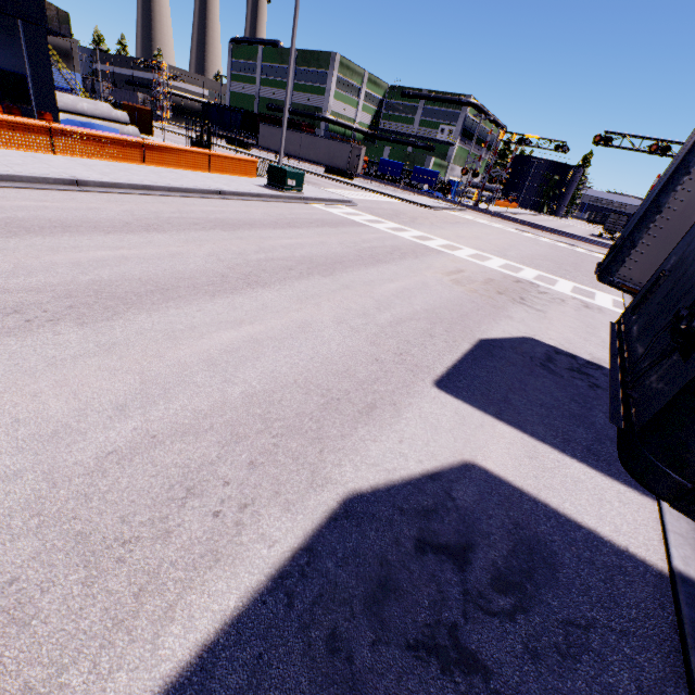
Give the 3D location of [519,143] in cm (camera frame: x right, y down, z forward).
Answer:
(2017, -2386, 4072)

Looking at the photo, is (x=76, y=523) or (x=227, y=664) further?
(x=76, y=523)

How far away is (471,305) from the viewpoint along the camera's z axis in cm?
888

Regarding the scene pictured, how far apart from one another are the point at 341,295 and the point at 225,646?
243 inches

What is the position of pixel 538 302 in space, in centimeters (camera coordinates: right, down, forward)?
(582, -138, 1062)

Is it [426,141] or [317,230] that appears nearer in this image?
[317,230]

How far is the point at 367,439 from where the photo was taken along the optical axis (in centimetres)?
382

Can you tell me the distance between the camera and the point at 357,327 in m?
6.27

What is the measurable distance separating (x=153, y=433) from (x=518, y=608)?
3365 mm

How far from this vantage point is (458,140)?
6031cm

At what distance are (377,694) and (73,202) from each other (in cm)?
1186

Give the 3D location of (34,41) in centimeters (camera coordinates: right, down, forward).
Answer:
(-1504, -1468, 1669)

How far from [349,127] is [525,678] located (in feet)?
226

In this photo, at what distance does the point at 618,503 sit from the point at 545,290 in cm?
1015

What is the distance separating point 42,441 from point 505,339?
24.4 ft

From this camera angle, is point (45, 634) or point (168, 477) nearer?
point (45, 634)

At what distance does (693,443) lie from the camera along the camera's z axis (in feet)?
3.98

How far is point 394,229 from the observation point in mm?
16844

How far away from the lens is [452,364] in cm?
581

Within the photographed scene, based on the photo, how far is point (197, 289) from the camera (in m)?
6.20

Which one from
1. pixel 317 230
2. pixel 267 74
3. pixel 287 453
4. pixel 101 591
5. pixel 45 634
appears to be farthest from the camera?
pixel 267 74

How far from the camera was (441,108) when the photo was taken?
197 ft

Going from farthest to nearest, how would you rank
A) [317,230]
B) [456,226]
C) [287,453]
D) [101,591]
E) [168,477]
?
[456,226] → [317,230] → [287,453] → [168,477] → [101,591]
